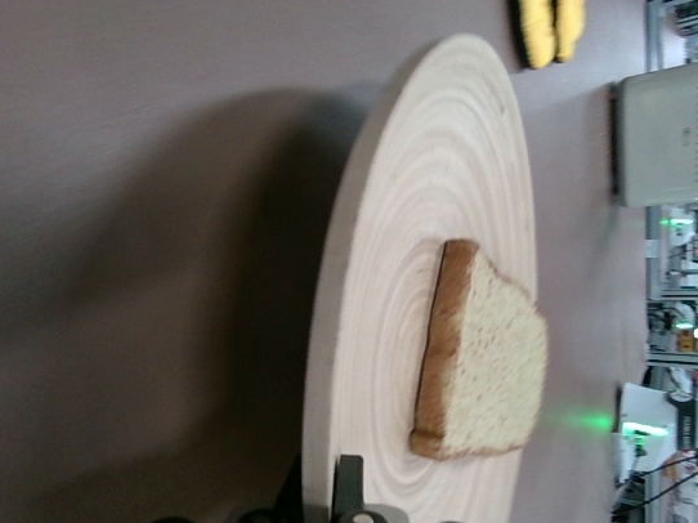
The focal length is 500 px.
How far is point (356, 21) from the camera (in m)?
0.249
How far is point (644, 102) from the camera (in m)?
0.909
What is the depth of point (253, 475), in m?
0.197
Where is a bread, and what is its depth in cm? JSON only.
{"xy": [482, 362], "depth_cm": 26.0}
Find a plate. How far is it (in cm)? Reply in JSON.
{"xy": [379, 258], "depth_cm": 19.7}
